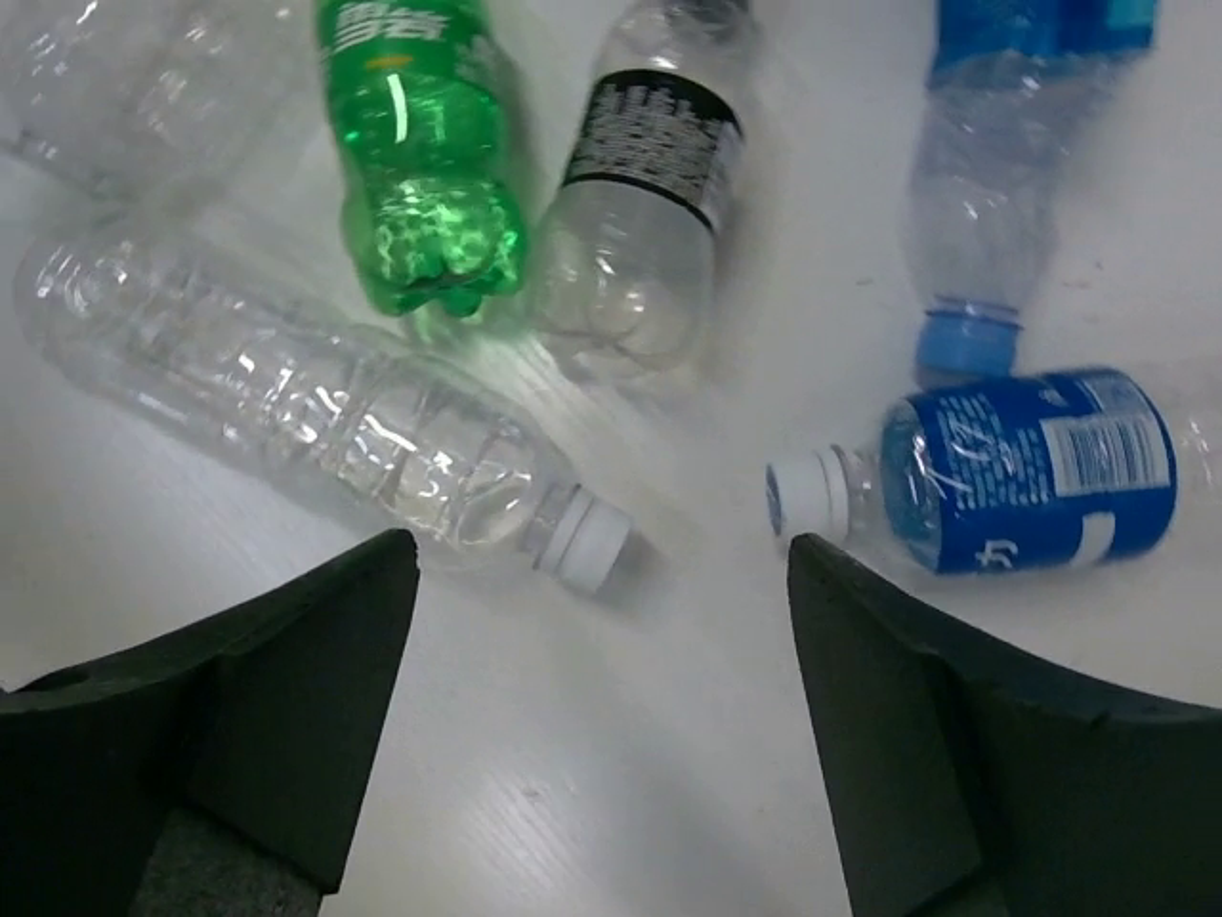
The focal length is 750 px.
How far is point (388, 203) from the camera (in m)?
0.24
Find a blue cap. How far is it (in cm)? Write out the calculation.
Location: (965, 344)
Edge pixels: (920, 340), (1015, 349)
Size in the image = sqrt((1015 - 920)^2 + (349 - 340)^2) = 95 px
Real size: about 3.1 cm
Depth = focal length * real size / size in the image = 750 * 3.1 / 95 = 24.5 cm
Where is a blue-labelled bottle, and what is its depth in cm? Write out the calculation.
Location: (1075, 467)
Edge pixels: (990, 381), (1005, 572)
Size in the image = sqrt((1005 - 990)^2 + (572 - 381)^2) = 192 px
Real size: about 5.9 cm
Depth = focal length * real size / size in the image = 750 * 5.9 / 192 = 23.0 cm
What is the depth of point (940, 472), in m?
0.22
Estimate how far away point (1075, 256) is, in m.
0.28
